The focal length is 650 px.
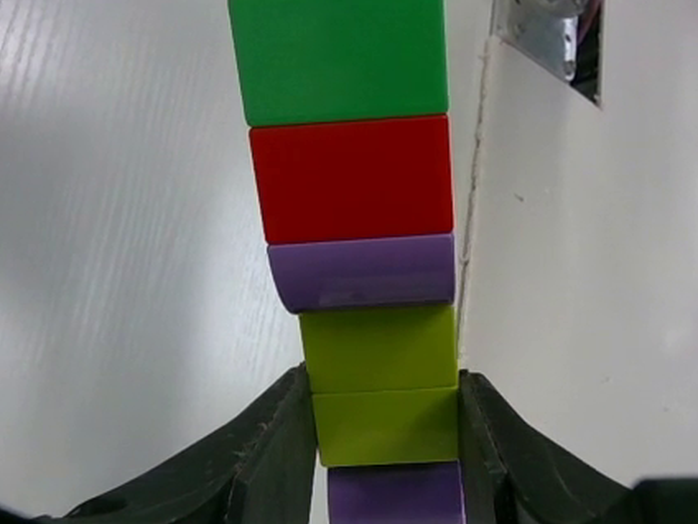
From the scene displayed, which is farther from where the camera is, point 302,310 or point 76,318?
point 76,318

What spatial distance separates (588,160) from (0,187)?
1.372ft

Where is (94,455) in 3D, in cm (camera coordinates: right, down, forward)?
(-11.2, 8.6, 29.1)

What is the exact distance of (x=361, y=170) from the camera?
4.19 inches

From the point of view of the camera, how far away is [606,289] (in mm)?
503

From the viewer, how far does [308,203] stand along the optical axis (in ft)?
0.357

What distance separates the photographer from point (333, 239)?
0.111m

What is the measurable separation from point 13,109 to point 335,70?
10.01 inches

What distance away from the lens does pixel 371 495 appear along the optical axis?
143 millimetres

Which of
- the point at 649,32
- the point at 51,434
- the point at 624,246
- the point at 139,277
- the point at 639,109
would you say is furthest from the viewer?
the point at 649,32

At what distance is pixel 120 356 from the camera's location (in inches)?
12.05

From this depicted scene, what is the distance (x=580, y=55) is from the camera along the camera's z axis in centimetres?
54.9

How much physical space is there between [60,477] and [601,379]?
1.225 feet

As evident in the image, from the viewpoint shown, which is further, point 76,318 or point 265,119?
point 76,318

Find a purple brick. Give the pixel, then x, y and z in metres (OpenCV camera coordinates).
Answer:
(395, 496), at (0.011, 0.053, 0.143)

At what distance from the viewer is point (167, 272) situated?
1.071 feet

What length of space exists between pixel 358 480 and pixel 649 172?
1.719ft

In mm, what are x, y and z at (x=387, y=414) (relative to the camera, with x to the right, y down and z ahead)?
(8, 32, 134)
